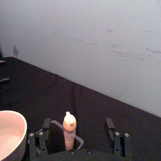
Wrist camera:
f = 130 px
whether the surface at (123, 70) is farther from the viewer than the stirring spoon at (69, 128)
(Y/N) Y
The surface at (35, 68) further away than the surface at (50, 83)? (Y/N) Y
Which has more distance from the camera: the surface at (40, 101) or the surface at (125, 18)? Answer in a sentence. Comparing how far the surface at (125, 18) and the surface at (40, 101) are from the camera, the farther is the surface at (40, 101).
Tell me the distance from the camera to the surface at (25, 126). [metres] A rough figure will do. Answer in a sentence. From the look of it, the surface at (25, 126) is 0.26 metres from the camera.
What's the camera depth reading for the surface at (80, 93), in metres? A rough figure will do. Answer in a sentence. From where the picture was taken, the surface at (80, 93) is about 0.48 metres away.
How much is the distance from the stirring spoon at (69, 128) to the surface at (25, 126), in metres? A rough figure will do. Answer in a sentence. As the crow flies, the stirring spoon at (69, 128) to the surface at (25, 126) is 0.15 metres.
